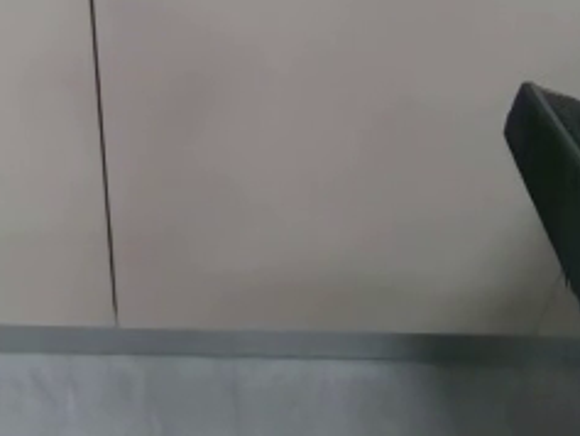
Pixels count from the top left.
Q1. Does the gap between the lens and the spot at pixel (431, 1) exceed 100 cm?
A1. nope

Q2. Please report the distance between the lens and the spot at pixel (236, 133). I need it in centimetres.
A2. 63.9

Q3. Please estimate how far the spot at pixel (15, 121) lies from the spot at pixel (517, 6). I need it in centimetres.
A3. 38.2

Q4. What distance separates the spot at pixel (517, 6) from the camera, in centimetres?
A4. 57.9

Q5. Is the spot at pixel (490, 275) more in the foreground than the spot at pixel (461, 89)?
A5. nope

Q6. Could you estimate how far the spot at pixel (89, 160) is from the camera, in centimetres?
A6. 64.6

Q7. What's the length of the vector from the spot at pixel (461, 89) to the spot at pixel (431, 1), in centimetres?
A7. 8.3

